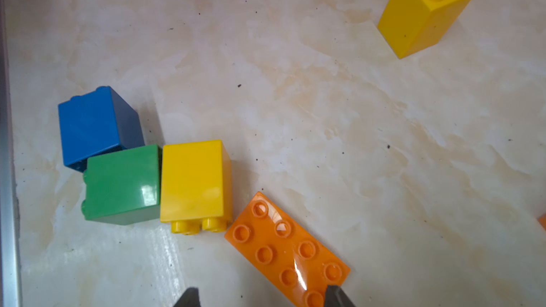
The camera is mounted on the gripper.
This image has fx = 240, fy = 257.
1. Splitting the image down the middle and listing items per half, on which half's list, left or right, does the blue brick located at (96, 125) not appear?
Right
2. Turned a quarter turn counterclockwise, would the flat orange brick located at (286, 256) sit above the blue brick located at (96, 125) in the picture?
Yes
3. If columns are counted from the image's right edge, is the green brick located at (121, 184)'s column number minus the flat orange brick located at (286, 256)'s positive or negative?
Positive
4. Once the picture is rotated 180 degrees, which would have the larger top-origin y pixel value, the green brick located at (121, 184) or the blue brick located at (96, 125)?
The blue brick
